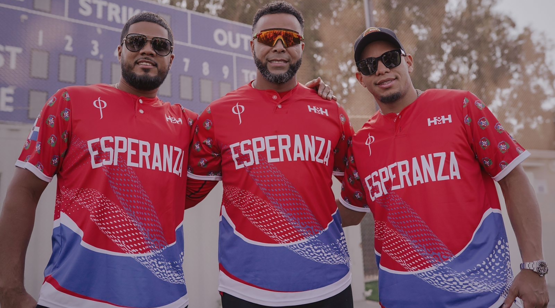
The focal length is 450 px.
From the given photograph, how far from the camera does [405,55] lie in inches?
98.4

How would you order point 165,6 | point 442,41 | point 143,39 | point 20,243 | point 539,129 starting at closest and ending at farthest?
1. point 20,243
2. point 143,39
3. point 165,6
4. point 539,129
5. point 442,41

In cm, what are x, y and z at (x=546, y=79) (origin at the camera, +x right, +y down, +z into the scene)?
(757, -211, 1254)

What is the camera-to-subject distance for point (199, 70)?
24.5 feet

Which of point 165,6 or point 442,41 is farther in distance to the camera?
point 442,41

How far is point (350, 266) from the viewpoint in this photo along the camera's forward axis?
238 centimetres

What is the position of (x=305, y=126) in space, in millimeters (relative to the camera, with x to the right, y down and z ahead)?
(149, -147, 2367)

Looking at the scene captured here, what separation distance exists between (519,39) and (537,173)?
7.11 meters

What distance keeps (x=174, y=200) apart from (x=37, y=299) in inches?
145

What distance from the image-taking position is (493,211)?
6.93 feet

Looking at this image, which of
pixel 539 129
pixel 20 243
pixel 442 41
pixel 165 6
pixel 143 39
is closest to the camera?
pixel 20 243

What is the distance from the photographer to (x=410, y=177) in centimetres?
217

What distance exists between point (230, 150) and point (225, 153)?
0.04 metres

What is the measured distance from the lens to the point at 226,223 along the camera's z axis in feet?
7.54

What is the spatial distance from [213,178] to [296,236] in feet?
2.01

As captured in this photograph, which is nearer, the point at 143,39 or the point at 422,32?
the point at 143,39

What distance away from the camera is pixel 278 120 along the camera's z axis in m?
2.36

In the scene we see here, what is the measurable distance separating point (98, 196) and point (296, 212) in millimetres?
957

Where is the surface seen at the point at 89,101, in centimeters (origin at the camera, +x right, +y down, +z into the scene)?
(-95, -27, 225)

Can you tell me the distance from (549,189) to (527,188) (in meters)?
9.53

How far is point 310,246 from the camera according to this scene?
219 cm

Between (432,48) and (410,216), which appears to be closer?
(410,216)

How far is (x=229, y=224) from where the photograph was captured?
2281 millimetres
